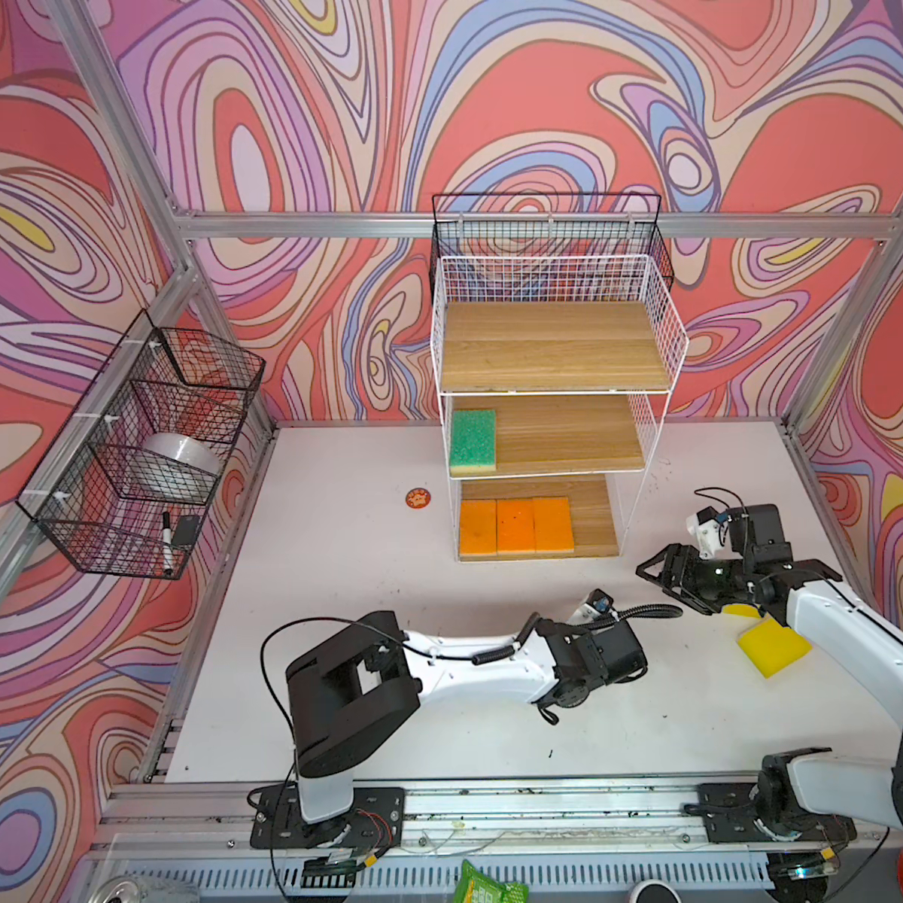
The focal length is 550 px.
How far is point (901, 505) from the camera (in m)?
0.94
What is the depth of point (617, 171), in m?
0.90
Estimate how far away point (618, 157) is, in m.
0.88
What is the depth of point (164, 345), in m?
0.84
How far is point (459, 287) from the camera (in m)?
1.04
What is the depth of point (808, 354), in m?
1.17
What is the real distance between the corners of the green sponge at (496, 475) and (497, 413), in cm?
11.6
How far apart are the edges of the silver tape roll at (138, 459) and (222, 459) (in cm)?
9.5
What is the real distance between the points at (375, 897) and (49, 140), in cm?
103.1
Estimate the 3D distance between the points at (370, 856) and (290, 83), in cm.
106.4
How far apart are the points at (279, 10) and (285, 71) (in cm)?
6.7
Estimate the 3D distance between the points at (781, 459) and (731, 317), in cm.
33.4
